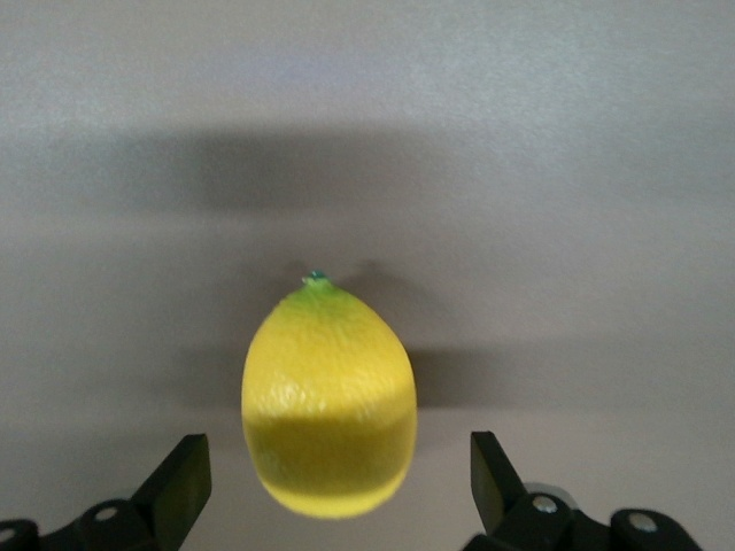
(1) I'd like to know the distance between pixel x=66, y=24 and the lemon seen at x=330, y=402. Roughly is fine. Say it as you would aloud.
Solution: Seventeen centimetres.
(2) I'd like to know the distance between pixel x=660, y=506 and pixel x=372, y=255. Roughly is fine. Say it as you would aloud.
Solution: Nineteen centimetres.
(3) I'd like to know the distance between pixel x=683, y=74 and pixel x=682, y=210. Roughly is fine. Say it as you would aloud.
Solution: Five centimetres.
